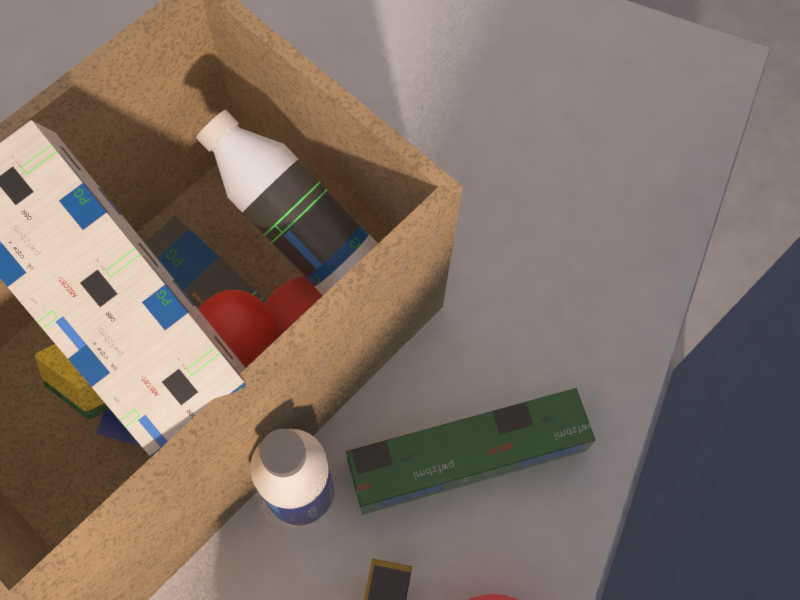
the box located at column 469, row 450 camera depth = 74.5cm
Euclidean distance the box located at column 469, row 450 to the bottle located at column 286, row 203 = 24.4cm
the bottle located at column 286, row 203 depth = 66.9cm
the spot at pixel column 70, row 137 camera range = 69.0cm
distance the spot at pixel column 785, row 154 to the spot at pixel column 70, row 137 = 163.7cm
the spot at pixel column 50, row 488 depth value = 76.5cm
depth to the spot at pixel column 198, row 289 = 78.8cm
